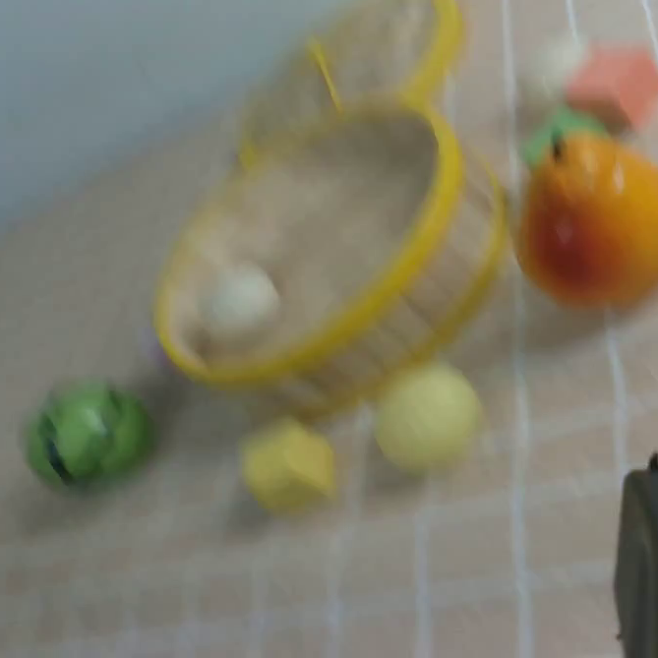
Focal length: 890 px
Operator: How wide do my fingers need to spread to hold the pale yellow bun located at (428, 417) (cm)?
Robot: Around 5.3 centimeters across.
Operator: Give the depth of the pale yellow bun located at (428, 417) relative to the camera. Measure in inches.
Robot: It's roughly 16.1 inches from the lens.
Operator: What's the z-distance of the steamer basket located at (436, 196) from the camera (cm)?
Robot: About 44.6 centimeters.
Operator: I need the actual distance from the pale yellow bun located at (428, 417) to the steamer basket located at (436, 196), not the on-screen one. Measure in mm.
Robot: Just about 113 millimeters.
